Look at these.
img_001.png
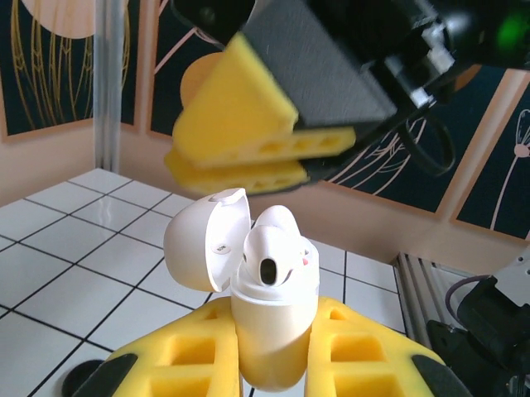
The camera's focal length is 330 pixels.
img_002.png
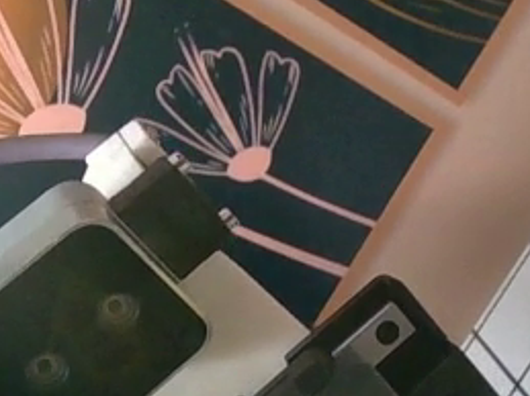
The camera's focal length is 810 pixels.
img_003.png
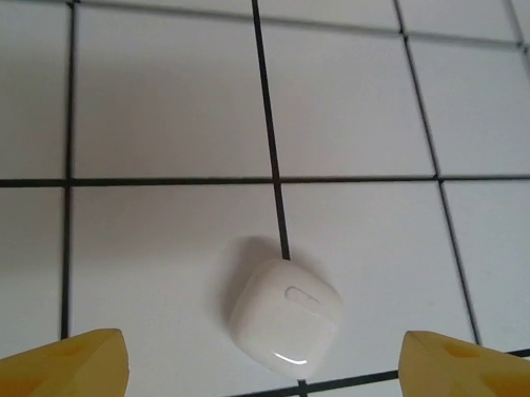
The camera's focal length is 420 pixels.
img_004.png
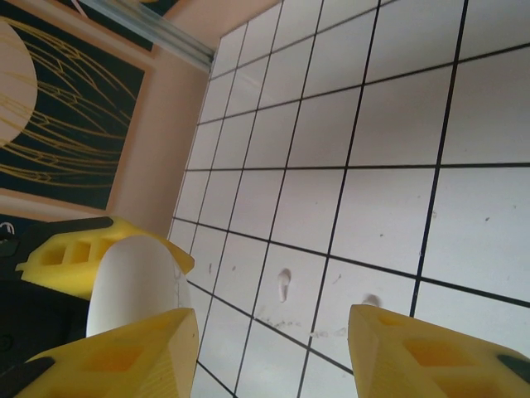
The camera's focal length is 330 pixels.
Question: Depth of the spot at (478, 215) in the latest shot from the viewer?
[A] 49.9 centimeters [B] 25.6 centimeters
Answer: [B] 25.6 centimeters

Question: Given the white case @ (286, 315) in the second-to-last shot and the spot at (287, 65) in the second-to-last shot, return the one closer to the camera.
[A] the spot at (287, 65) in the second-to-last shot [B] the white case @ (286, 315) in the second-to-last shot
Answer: [B] the white case @ (286, 315) in the second-to-last shot

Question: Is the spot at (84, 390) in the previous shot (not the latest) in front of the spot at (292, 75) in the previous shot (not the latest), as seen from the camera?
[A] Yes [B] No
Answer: [A] Yes

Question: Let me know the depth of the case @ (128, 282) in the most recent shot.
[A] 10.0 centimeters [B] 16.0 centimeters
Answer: [A] 10.0 centimeters

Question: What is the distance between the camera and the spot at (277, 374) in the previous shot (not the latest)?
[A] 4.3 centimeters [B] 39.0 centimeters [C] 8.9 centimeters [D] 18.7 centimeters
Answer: [D] 18.7 centimeters

